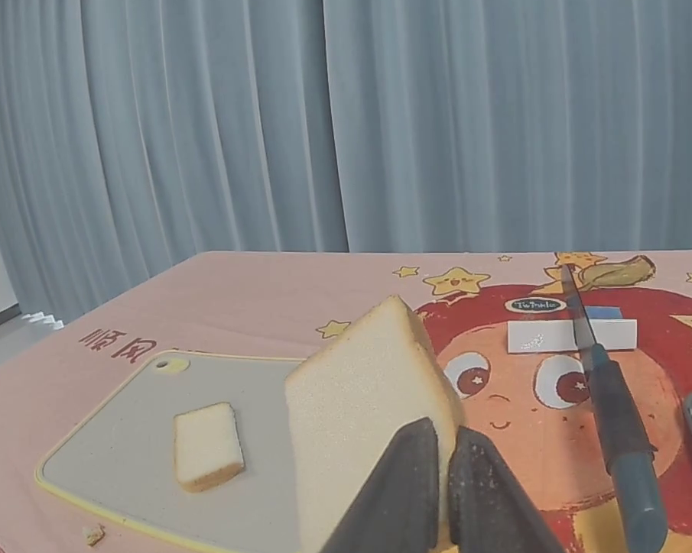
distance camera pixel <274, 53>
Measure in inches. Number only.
42.5
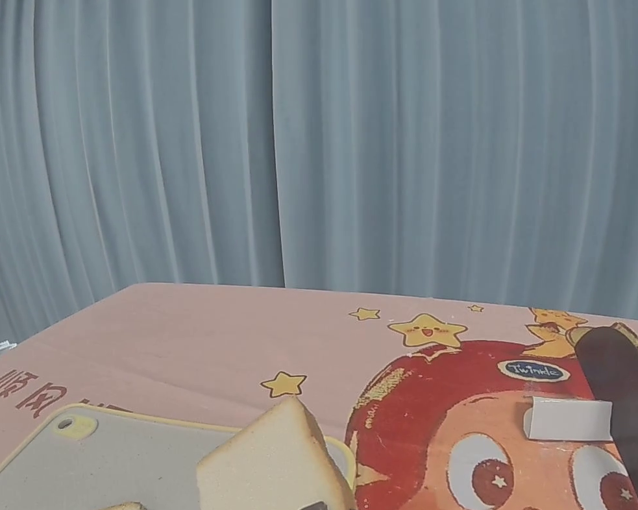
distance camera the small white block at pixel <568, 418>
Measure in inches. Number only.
6.6
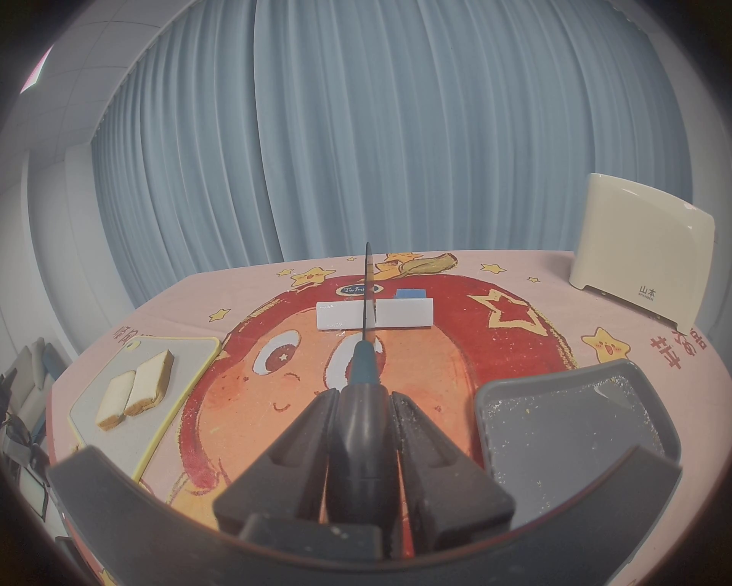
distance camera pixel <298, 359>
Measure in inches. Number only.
6.6
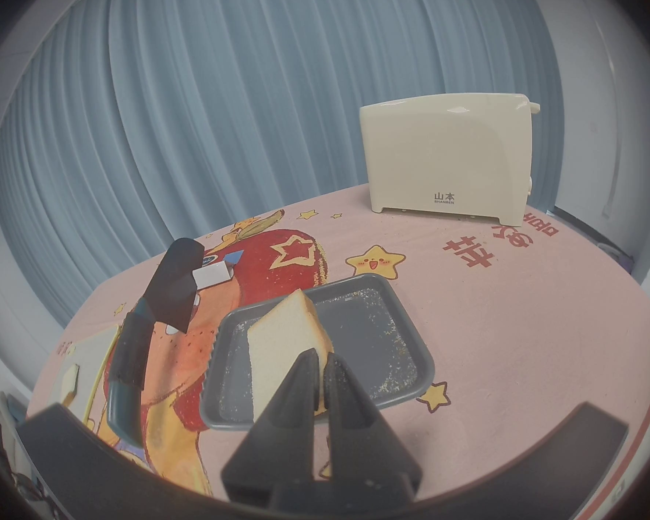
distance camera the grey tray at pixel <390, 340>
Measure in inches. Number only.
4.9
